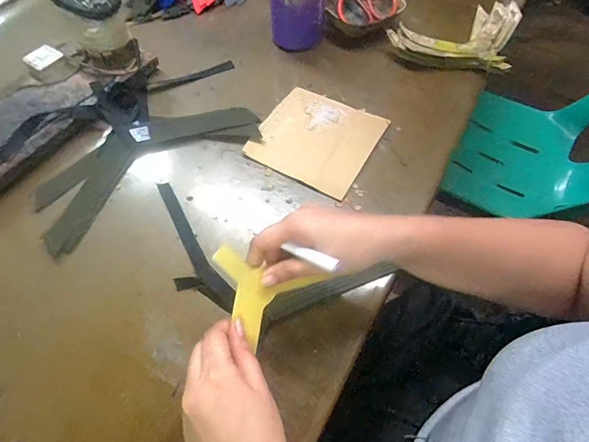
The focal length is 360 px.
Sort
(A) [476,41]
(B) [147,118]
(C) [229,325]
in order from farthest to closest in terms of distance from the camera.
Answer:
(A) [476,41] > (B) [147,118] > (C) [229,325]

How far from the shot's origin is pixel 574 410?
0.19 m

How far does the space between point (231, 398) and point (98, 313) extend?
0.767ft

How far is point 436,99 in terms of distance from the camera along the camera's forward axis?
567 millimetres

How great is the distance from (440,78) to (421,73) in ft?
0.10

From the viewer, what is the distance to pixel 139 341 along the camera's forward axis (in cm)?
37.5

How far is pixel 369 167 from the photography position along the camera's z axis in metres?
0.49

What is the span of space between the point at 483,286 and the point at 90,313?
0.40 metres

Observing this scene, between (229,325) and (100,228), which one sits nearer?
(229,325)

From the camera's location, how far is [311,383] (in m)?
0.36

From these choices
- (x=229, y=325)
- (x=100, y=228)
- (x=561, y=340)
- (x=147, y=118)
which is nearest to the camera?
(x=561, y=340)

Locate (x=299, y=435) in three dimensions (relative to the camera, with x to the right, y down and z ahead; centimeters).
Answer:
(0.4, 19.3, 32.5)

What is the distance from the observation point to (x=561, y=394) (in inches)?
7.94

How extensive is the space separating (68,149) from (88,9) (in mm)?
193

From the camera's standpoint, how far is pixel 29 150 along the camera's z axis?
47.9 cm

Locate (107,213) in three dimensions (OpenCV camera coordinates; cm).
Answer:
(-24.2, -0.9, 45.6)

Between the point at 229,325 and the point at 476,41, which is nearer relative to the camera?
the point at 229,325

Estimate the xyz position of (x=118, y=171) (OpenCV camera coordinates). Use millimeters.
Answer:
(-241, -67, 482)

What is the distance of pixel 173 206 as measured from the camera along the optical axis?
46.1 centimetres

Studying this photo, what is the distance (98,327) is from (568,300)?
0.46 m

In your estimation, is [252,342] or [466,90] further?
[466,90]

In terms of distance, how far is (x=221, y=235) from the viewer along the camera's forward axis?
1.436ft
